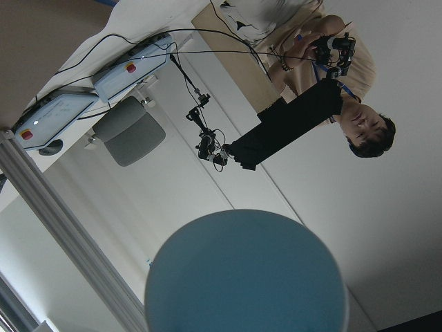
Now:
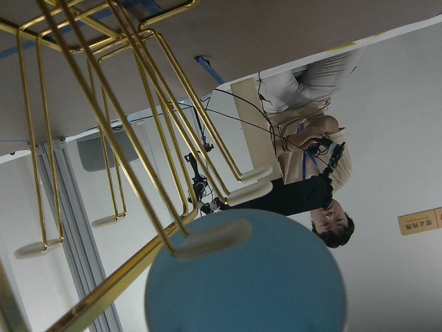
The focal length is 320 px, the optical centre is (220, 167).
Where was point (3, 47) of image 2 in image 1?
out of view
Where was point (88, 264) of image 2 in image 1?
[77, 240]
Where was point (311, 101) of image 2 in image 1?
[300, 6]
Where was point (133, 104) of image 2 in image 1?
[34, 65]
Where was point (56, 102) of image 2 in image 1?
out of view
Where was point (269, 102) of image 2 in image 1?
[252, 26]
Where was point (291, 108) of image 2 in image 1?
[280, 24]
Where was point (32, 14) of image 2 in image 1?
out of view
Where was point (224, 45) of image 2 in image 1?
out of view
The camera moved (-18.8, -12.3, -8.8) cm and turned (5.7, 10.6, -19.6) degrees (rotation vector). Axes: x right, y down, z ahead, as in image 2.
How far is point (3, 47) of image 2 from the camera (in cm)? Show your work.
Match in image 1: out of view, so can't triangulate
Depth ≈ 24.8 cm
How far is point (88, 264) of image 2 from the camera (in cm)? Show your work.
Match in image 1: (77, 240)
Lens distortion: small
Corrected for the turn = (77, 240) rotated by (-5.7, -10.6, 19.6) degrees = (-30, 213)
Parallax in x = -30 − 88 = -118 px
Pixels from centre = -30 − 220 = -250 px
Depth = (focal length × move right − pixels from centre × move ahead) / parallax = (320 × (-18.8) − (-250) × (-8.8)) / (-118) = (-6016 − 2200) / (-118) = -8216 / (-118) = 69.6 cm
